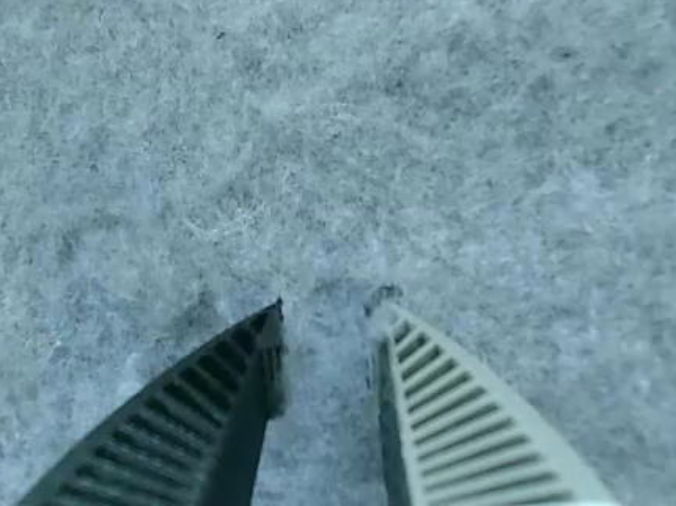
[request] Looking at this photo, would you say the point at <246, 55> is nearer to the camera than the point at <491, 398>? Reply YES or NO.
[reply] NO
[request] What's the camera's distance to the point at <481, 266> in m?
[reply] 0.121 meters
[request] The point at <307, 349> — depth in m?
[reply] 0.134 meters
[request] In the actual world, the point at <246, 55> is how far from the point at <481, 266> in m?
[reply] 0.060 meters
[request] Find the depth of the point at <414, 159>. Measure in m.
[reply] 0.125 meters
